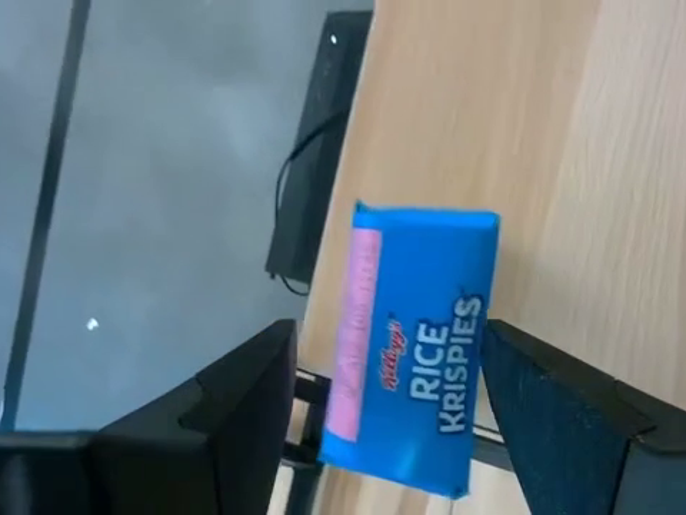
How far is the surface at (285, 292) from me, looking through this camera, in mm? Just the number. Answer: 1353
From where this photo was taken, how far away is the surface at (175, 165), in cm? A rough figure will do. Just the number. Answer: 146
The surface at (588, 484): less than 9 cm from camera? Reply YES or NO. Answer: YES
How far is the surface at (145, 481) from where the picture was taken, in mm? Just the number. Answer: 44
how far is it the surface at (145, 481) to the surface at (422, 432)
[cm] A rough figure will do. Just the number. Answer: 8
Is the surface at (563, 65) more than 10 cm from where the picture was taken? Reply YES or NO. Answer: YES
